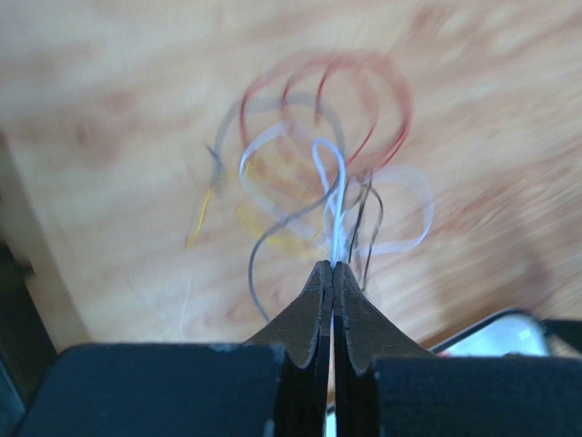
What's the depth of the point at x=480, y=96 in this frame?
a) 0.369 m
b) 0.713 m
a
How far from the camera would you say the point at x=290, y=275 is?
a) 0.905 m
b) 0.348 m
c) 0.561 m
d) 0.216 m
b
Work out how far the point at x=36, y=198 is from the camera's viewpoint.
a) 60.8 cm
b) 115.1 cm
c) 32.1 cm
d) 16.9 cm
c
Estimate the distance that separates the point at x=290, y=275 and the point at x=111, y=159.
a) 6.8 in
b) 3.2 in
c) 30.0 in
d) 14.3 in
a
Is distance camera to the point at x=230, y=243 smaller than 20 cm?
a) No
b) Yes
a
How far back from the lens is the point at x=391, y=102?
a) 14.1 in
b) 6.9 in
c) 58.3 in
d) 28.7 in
a
